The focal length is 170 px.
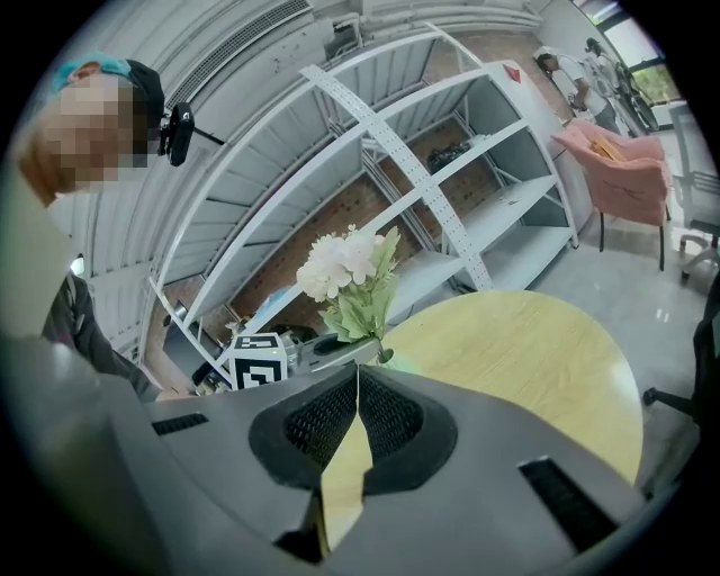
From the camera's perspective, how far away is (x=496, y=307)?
12.23 inches

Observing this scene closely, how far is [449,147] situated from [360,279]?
1.191 metres

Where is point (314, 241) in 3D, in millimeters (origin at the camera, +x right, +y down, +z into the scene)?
(-411, -385, 1465)

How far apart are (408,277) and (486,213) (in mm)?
772

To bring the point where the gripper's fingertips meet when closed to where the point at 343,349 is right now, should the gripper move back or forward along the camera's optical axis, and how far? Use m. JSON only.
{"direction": "forward", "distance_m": 0.110}

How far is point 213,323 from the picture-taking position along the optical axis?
1.718 meters

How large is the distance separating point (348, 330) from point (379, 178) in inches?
54.38

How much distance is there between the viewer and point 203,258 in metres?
1.288

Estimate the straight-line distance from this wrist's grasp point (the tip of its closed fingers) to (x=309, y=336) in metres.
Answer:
1.193

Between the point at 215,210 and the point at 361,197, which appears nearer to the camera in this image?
the point at 215,210

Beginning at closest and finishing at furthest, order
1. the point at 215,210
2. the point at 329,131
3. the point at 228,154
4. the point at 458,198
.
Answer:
the point at 228,154 < the point at 215,210 < the point at 329,131 < the point at 458,198

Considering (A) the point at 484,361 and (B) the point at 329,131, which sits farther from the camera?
(B) the point at 329,131

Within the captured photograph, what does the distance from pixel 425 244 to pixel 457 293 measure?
494 millimetres

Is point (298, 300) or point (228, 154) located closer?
point (228, 154)

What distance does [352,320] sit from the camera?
220 mm

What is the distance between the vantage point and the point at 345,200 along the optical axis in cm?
135.9

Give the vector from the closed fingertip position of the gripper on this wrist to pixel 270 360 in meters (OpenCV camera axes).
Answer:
(-0.087, 0.027, 0.051)

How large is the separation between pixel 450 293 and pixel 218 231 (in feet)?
6.833

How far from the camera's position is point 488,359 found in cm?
23.8

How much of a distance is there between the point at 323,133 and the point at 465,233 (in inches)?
52.37

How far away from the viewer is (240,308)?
1641 mm

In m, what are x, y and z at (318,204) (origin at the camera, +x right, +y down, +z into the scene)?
(-0.344, -0.663, 1.309)

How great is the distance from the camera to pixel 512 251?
1.119m

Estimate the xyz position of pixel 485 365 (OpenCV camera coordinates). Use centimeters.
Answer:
(21.2, 13.7, 23.6)

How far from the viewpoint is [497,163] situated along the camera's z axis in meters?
1.089

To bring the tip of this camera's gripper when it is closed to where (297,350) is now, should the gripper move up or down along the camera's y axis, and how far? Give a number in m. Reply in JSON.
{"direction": "down", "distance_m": 0.034}

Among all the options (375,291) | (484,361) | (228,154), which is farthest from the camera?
(228,154)
